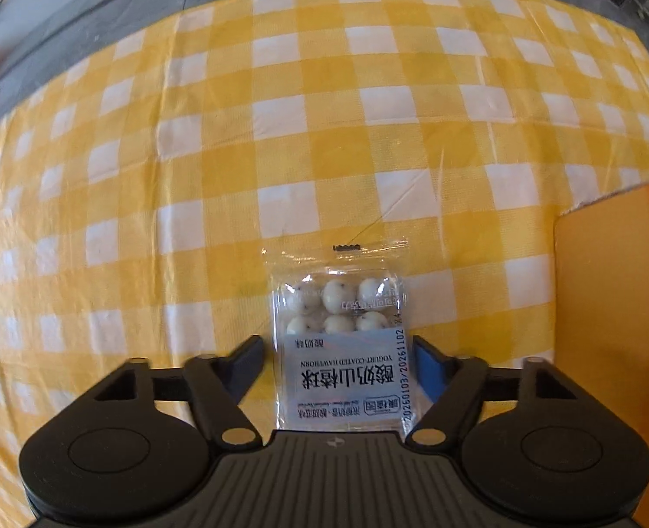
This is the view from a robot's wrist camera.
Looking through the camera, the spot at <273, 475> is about 2.0 inches away.
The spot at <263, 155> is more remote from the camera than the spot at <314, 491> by 4.9 inches.
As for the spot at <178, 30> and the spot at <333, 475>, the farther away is the spot at <178, 30>.
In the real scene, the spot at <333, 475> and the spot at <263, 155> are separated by 6.3 inches, point to point.
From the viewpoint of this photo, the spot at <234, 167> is 6.8 inches away.
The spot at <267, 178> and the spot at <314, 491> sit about 6.1 inches from each other.
